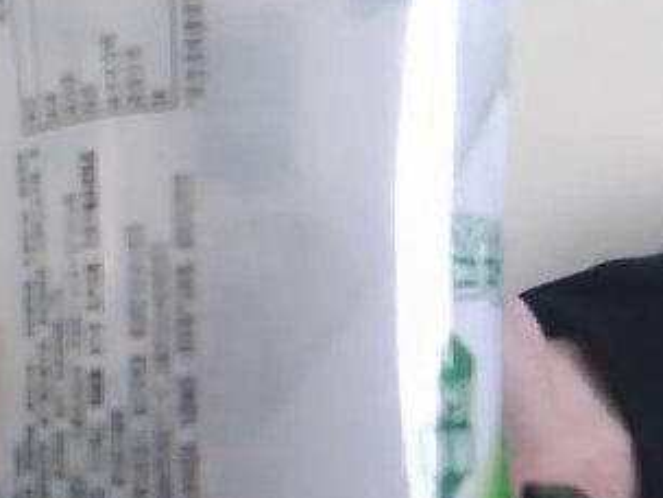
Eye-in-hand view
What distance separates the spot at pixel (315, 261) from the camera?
Somewhere near 10.4 centimetres.
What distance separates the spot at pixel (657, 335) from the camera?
Somewhere near 26.9 centimetres.
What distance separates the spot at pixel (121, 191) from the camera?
Somewhere near 10.4 centimetres.
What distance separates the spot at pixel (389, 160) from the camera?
Somewhere near 10.9 centimetres.
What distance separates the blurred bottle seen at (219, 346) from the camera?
Somewhere near 10.2 centimetres.
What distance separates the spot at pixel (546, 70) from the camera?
Somewhere near 38.2 centimetres.
